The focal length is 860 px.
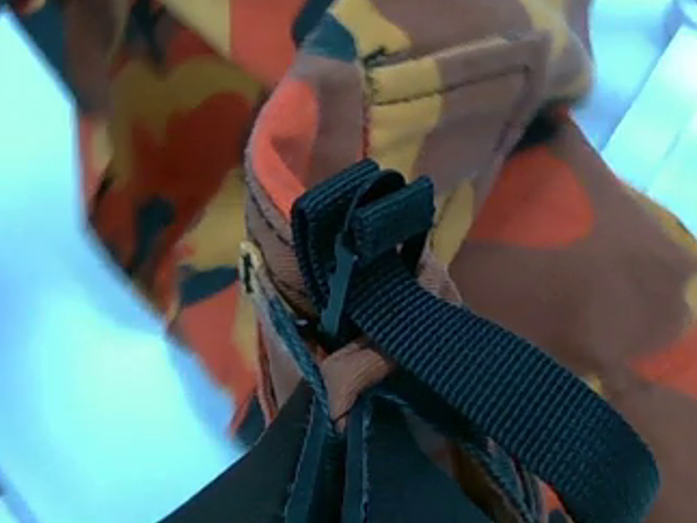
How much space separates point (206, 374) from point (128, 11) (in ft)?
0.670

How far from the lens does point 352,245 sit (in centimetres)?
11.8

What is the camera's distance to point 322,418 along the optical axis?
0.386ft

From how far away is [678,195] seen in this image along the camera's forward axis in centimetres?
44.8

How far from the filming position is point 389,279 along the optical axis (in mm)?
121

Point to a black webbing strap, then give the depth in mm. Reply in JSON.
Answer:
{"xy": [493, 390], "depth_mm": 112}

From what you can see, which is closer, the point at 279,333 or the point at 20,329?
the point at 279,333

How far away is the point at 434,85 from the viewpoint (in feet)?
0.557

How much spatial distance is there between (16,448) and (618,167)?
37.5 centimetres

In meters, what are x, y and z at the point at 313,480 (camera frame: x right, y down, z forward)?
(-0.004, 0.025, 0.096)

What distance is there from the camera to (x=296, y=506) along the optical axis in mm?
88

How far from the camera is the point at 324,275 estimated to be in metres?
0.120

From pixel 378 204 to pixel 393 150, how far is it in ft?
0.166

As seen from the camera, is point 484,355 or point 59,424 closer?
point 484,355

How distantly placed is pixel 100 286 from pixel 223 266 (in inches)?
4.74

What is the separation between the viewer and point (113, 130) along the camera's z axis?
1.360ft

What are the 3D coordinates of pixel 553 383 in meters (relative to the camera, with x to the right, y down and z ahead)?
(0.027, 0.016, 0.113)

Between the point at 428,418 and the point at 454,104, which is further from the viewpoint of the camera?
the point at 454,104
